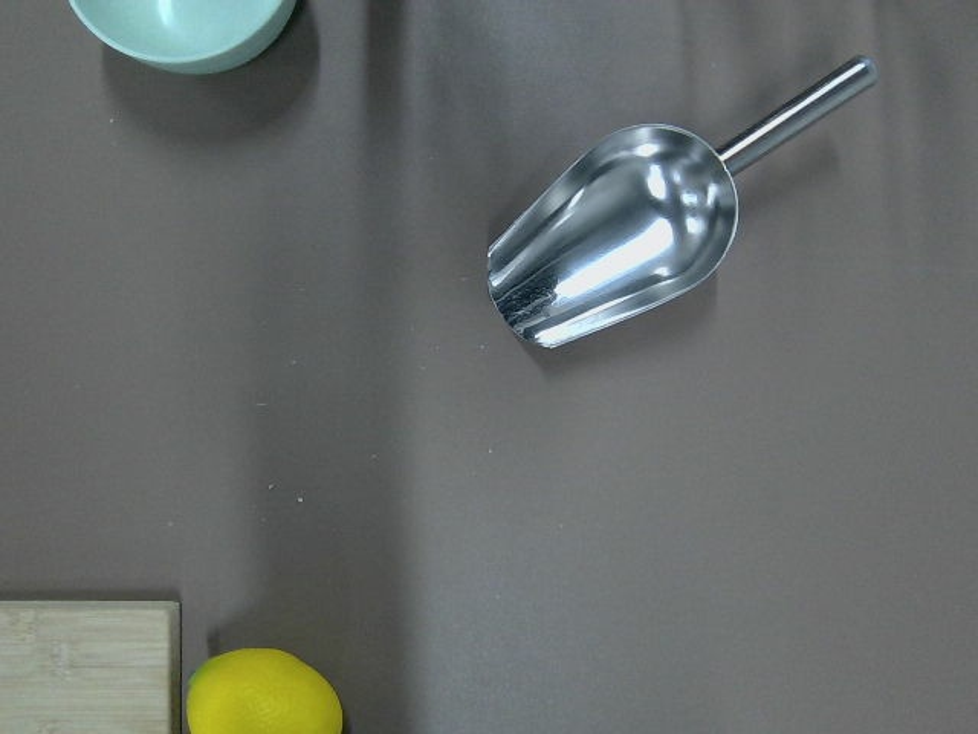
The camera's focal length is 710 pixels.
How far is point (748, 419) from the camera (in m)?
0.427
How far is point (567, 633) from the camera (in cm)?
42.1
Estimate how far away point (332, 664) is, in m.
0.422
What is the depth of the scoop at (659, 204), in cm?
40.1
